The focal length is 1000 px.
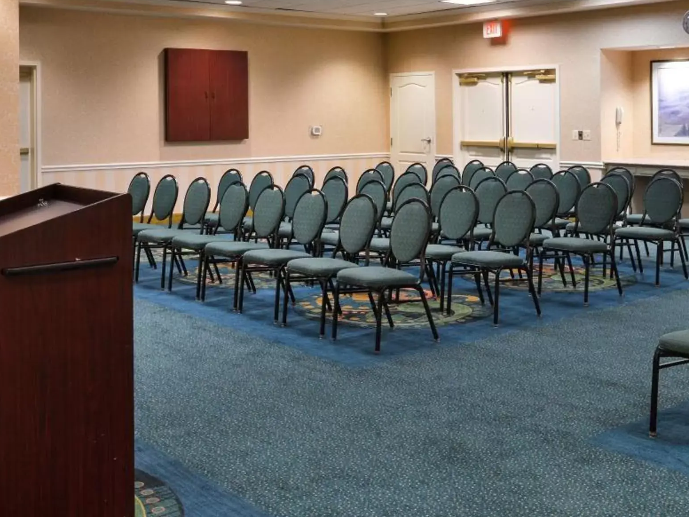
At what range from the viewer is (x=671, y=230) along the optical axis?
31.3 ft

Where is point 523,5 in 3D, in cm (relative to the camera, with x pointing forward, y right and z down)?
(1465, 262, -369)

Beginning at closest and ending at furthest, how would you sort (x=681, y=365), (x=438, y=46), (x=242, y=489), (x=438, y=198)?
(x=242, y=489)
(x=681, y=365)
(x=438, y=198)
(x=438, y=46)

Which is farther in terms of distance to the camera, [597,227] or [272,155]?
[272,155]

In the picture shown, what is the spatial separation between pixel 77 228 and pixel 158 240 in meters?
6.05

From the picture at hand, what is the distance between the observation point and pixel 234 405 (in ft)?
18.2

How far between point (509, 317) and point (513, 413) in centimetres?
260

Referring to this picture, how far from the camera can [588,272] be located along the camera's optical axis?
8.83 meters

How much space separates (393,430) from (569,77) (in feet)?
35.0

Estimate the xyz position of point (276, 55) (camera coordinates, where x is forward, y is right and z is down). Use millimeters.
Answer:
(15891, -1076, -3206)

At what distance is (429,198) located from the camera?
929cm

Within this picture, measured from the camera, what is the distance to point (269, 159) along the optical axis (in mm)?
15936

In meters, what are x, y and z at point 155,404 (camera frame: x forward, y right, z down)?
(5.58, -1.05, 0.82)

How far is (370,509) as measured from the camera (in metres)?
3.98

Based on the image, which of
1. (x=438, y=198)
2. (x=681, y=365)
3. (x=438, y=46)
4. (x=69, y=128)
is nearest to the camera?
(x=681, y=365)

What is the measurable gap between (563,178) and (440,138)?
6.07 meters

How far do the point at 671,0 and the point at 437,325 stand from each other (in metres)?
7.52

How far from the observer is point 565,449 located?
4698mm

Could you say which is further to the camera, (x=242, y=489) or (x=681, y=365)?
(x=681, y=365)

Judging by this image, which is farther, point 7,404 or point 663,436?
point 663,436

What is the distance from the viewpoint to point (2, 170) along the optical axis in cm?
845

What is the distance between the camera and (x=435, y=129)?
16.7m

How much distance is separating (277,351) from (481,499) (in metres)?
2.95
